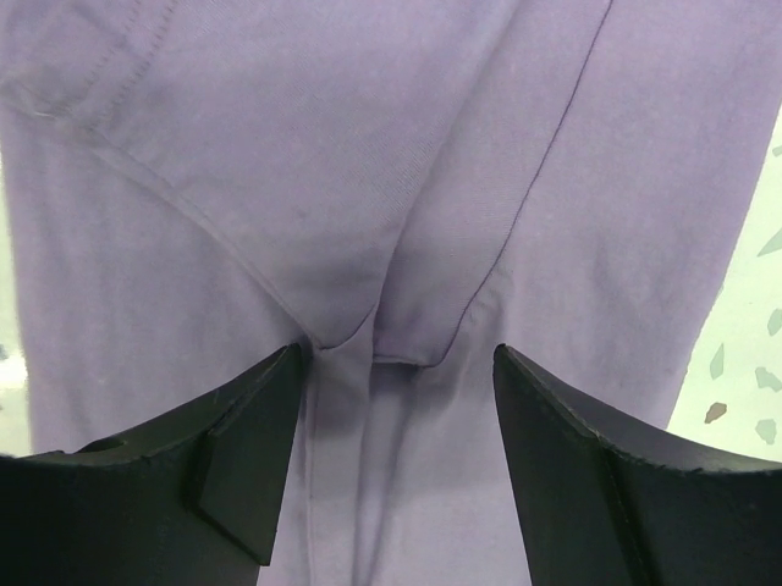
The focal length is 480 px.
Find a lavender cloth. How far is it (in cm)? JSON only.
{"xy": [411, 186], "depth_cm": 15.8}
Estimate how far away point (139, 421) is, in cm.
15.5
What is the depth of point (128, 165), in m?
0.141
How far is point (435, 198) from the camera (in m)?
0.162
